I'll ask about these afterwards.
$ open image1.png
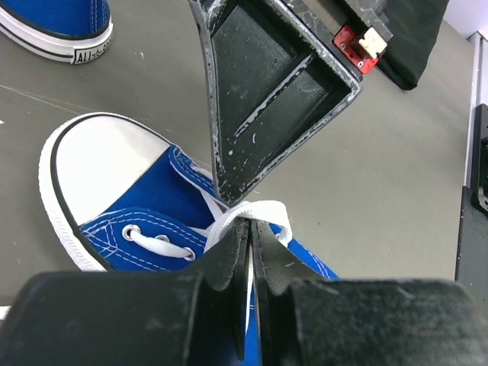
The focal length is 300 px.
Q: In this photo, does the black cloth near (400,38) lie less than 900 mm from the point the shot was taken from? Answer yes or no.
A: Yes.
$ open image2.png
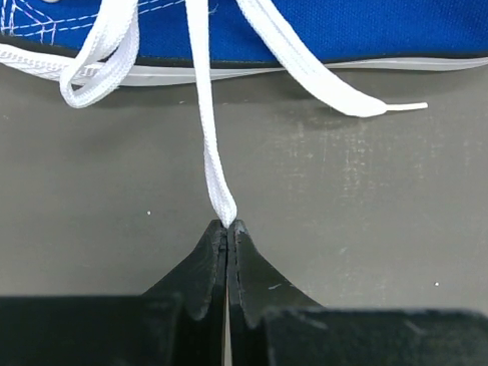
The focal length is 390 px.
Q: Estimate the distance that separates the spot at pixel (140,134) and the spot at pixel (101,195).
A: 32 mm.
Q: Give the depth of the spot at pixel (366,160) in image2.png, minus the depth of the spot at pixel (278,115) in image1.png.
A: 39 mm.
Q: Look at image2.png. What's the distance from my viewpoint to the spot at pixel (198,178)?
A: 171 mm.
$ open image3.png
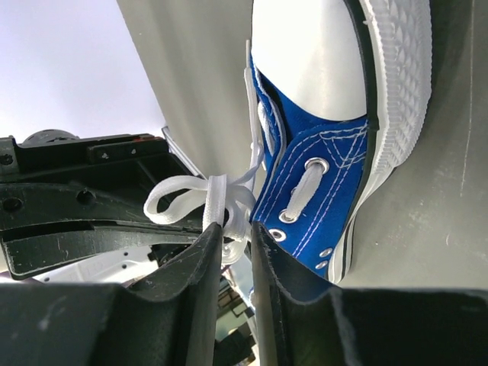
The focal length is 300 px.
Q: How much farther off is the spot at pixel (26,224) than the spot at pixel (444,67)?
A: 44 mm.
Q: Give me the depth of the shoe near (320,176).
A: 122 mm.
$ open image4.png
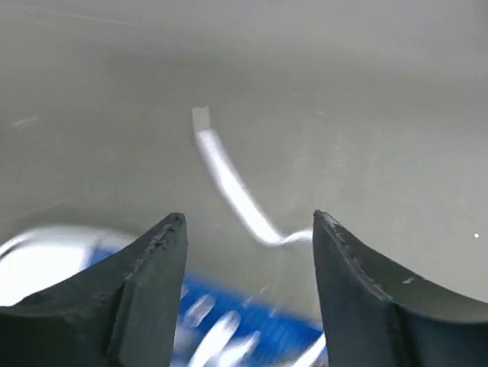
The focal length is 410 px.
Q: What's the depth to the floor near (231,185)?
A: 294 mm.
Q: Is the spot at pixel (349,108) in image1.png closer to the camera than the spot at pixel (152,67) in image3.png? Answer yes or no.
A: Yes.
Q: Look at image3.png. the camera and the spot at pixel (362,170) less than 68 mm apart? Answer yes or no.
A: No.
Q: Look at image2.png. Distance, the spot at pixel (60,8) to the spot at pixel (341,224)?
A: 138 mm.
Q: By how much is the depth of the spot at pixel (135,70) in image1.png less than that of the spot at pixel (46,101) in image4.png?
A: 44 mm.
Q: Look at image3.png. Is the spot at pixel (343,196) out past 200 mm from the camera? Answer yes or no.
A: No.
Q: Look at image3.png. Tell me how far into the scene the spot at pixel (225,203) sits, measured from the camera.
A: 153 mm.
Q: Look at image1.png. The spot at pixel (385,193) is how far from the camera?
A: 311 mm.
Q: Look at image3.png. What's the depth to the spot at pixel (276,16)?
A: 107 mm.
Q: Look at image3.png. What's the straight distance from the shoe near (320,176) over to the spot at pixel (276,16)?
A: 62 mm.
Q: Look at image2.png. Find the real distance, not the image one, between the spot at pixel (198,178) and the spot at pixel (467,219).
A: 118 mm.
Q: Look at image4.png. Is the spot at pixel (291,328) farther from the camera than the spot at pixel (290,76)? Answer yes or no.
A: No.
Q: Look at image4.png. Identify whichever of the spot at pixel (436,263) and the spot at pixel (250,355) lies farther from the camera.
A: The spot at pixel (436,263).
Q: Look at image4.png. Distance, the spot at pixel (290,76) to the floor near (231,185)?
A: 101 mm.
